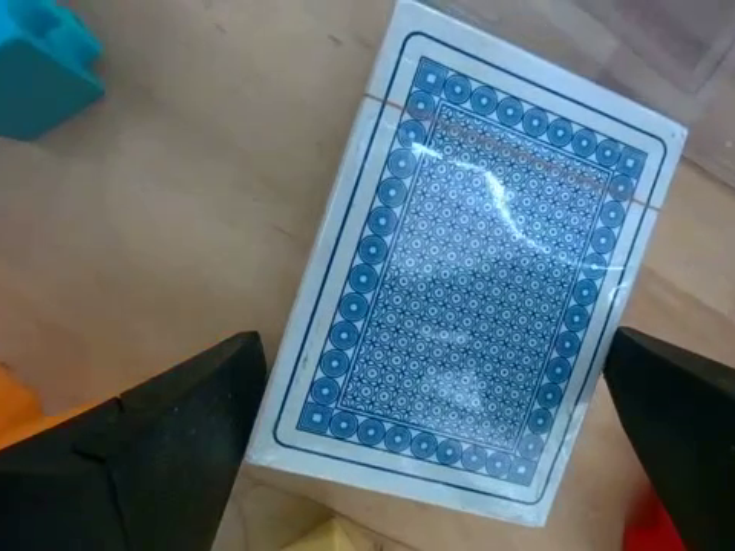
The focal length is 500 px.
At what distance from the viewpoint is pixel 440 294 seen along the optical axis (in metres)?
0.09

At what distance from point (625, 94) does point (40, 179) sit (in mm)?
132

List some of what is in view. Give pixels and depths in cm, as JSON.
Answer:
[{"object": "teal block", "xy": [2, 69], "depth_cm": 8.2}]

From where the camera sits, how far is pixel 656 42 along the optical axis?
0.12m

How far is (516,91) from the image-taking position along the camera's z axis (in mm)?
89

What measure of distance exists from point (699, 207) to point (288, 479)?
0.398ft

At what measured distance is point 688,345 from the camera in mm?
125

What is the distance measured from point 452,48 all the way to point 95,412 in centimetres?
8.1

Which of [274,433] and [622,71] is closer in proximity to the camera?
[274,433]

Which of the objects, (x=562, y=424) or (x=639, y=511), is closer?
(x=562, y=424)

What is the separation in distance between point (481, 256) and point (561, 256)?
1.6cm

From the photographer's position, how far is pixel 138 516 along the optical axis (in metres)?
0.07

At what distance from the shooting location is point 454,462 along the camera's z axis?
96mm

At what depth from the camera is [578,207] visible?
9.3cm

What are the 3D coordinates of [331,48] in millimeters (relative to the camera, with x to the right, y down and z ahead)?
(-8, -49, 109)

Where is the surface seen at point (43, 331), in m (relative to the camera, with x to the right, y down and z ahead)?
(-0.068, 0.012, 0.109)

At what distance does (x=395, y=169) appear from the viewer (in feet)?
0.29

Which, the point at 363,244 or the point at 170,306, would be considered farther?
the point at 170,306
